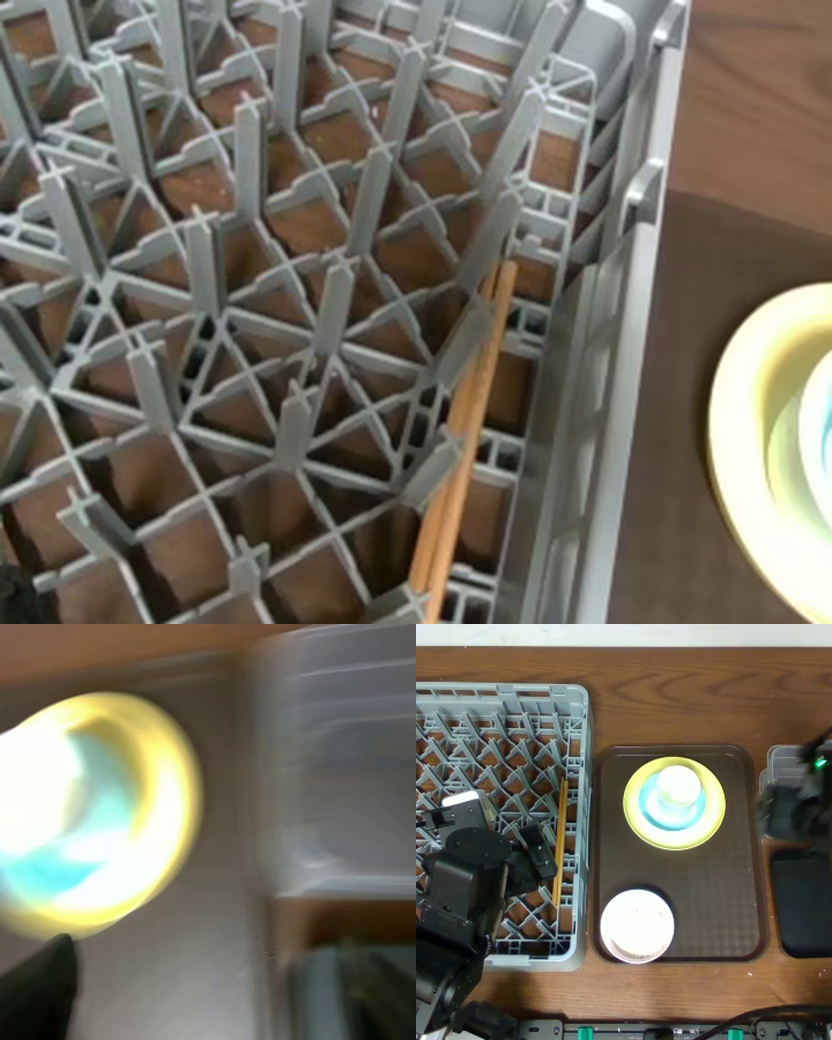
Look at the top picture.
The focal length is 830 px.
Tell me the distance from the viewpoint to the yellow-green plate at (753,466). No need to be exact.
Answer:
I'd say 0.38 m.
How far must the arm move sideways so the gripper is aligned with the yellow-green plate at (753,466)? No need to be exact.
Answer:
That's 0.15 m to the right.
